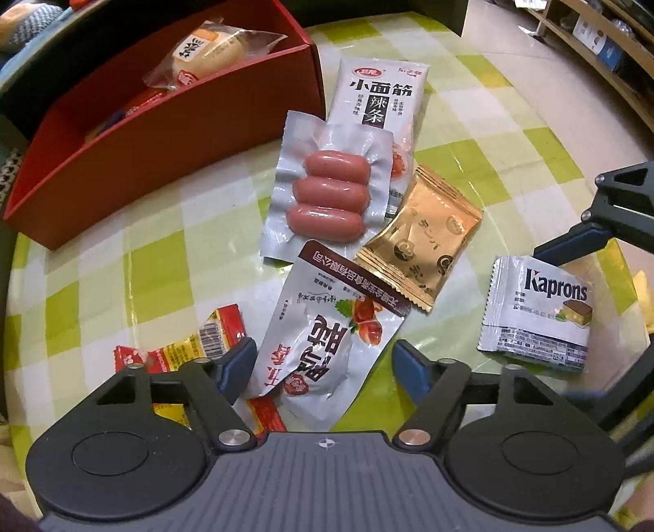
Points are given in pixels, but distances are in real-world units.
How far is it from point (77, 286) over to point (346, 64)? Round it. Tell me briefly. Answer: The distance separating point (77, 286) and point (346, 64) is roughly 0.28 m.
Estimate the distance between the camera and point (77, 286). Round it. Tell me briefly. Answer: Point (77, 286) is at a depth of 0.19 m.
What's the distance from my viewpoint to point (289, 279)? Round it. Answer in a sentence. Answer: Relative to the camera, point (289, 279) sits at a depth of 0.15 m.
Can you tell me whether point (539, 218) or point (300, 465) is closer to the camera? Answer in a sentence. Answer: Between point (300, 465) and point (539, 218), the nearer to the camera turns out to be point (300, 465).
